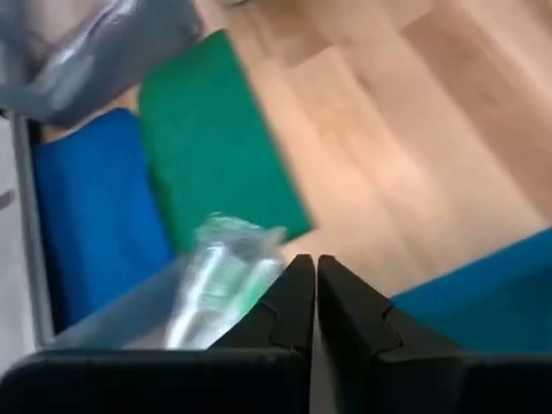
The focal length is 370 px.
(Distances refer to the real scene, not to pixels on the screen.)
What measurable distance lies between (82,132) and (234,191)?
173mm

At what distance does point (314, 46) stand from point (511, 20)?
0.137 metres

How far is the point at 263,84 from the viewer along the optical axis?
0.298 meters

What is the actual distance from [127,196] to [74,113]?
113 millimetres

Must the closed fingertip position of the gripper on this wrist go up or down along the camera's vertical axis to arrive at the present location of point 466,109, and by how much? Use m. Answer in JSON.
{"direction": "up", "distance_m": 0.083}

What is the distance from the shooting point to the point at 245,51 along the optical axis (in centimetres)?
31.5

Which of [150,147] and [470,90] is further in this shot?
[150,147]

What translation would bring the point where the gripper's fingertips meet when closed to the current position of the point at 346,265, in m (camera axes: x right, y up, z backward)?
(0.031, -0.016, -0.124)

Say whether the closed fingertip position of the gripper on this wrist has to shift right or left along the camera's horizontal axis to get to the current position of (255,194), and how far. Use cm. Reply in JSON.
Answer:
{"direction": "left", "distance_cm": 2.8}

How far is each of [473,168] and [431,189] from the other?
2.7 cm

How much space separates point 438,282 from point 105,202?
26.7 centimetres

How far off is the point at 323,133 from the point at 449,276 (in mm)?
148

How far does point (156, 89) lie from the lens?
1.097ft

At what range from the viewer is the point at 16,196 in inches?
13.04

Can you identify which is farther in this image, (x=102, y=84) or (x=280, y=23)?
(x=102, y=84)

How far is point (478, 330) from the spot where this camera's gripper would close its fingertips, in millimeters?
135

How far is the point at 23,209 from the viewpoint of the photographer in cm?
32.2

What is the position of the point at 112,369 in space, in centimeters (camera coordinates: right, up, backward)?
(-1.5, -1.5, -3.5)

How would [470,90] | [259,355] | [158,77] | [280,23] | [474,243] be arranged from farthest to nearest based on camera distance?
[158,77] > [280,23] > [470,90] > [474,243] > [259,355]

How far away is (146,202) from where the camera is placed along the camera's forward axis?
0.296m

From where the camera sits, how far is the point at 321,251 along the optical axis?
241mm

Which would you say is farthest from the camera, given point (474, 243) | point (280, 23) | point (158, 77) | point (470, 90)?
point (158, 77)

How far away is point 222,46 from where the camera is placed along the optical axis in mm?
324

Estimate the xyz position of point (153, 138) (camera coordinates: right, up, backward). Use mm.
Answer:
(-103, 57, -317)

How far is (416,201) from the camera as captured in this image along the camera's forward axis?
0.229 metres

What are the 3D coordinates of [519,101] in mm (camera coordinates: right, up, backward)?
(152, 66, -226)
